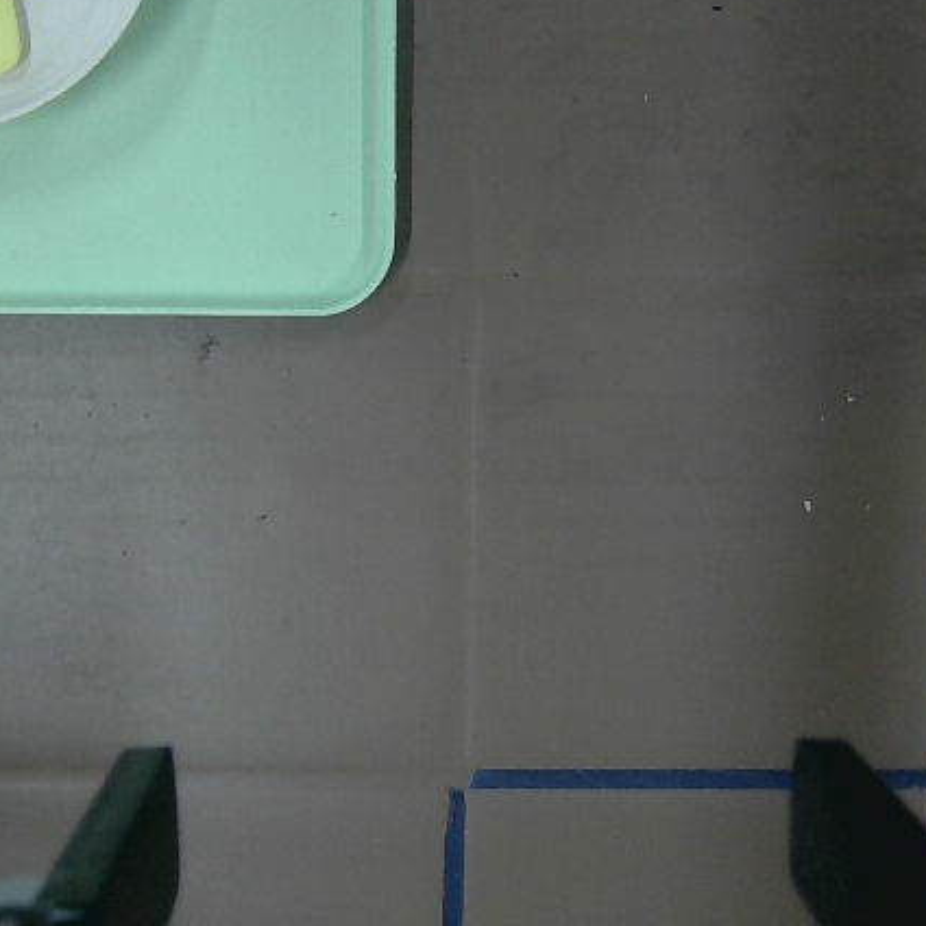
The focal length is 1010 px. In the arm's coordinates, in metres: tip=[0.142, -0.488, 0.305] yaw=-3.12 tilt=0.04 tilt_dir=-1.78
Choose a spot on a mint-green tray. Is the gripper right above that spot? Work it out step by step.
Mint-green tray: at (212, 175)
Where the gripper would land: (430, 487)
Offset right in the picture ≈ -0.093 m
Offset up in the picture ≈ 0.142 m
Picture right, in the arm's axes = (cos(yaw), sin(yaw)) = (cos(-3.12), sin(-3.12)) = (-1.000, -0.022)
Picture up, in the arm's axes = (-sin(yaw), cos(yaw)) = (0.022, -1.000)
Move = offset right × picture right + offset up × picture up = -0.093 × (-1.000, -0.022) + 0.142 × (0.022, -1.000) = (0.096, -0.140) m
Goal = tip + move = (0.142, -0.488) + (0.096, -0.140) = (0.238, -0.628) m
Distance to move = √(0.096² + (-0.140)²) = 0.170 m
Lined up (within 0.02 m)? 0.170 ≥ 0.02, so no
